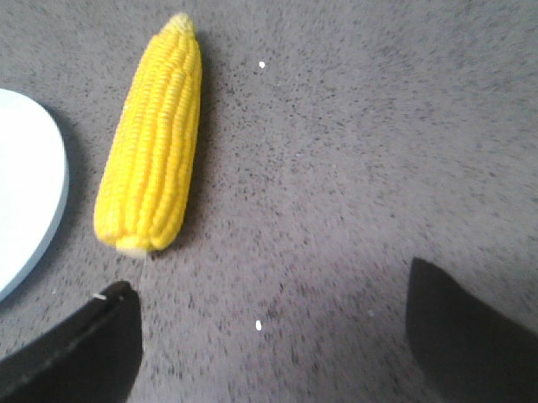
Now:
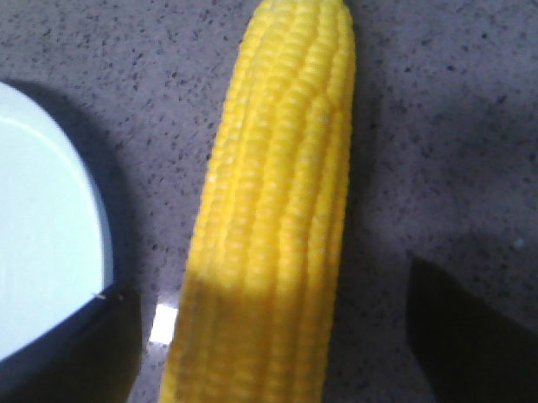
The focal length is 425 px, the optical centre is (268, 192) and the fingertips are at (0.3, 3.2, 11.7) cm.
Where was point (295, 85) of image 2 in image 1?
[166, 62]
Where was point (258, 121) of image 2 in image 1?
[148, 77]
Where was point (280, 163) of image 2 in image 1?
[158, 91]
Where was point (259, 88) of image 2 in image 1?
[149, 66]
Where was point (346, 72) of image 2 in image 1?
[194, 63]
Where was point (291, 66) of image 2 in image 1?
[164, 56]
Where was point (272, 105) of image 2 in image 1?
[155, 71]
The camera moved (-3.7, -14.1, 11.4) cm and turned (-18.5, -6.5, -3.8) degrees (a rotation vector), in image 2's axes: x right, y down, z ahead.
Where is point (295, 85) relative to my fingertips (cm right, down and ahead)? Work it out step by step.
In image 1: (166, 62)
Lens distortion: small
With the camera's turn undone = (166, 62) rotated by (18.5, 6.5, 3.8) degrees = (218, -112)
Disparity in y = -112 − 85 = -197 px
Pixels from centre = -112 − 192 = -304 px
Depth = (focal length × move down − pixels from centre × move ahead) ÷ disparity = (425 × (-14.1) − (-304) × 11.4) ÷ (-197) = (-5992.5 − (-3465.6)) ÷ (-197) = -2526.9 ÷ (-197) = 12.8 cm
Right of the camera = (x − centre x) × depth ÷ focal length = (295 − 268) × 12.8 ÷ 425 = 0.8 cm
Down from the camera = (y − centre y) × depth ÷ focal length = (85 − 192) × 12.8 ÷ 425 = -3.2 cm
From the fingertips = (right, down, depth) − fingertips = (0.8, -3.2, 12.8) − (0.3, 3.2, 11.7) = (0.5, -6.4, 1.1) cm
If I closed now, would that point be between the fingertips? no
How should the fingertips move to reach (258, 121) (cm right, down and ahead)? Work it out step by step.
In image 1: (148, 77)
Lens distortion: small
With the camera's turn undone = (148, 77) rotated by (18.5, 6.5, 3.8) degrees = (198, -93)
Disparity in y = -93 − 121 = -214 px
Pixels from centre = -93 − 192 = -285 px
Depth = (focal length × move down − pixels from centre × move ahead) ÷ disparity = (425 × (-14.1) − (-285) × 11.4) ÷ (-214) = (-5992.5 − (-3249)) ÷ (-214) = -2743.5 ÷ (-214) = 12.8 cm
Right of the camera = (x − centre x) × depth ÷ focal length = (258 − 268) × 12.8 ÷ 425 = -0.3 cm
Down from the camera = (y − centre y) × depth ÷ focal length = (121 − 192) × 12.8 ÷ 425 = -2.1 cm
From the fingertips = (right, down, depth) − fingertips = (-0.3, -2.1, 12.8) − (0.3, 3.2, 11.7) = (-0.6, -5.3, 1.1) cm
If I closed now, would that point be between the fingertips? no
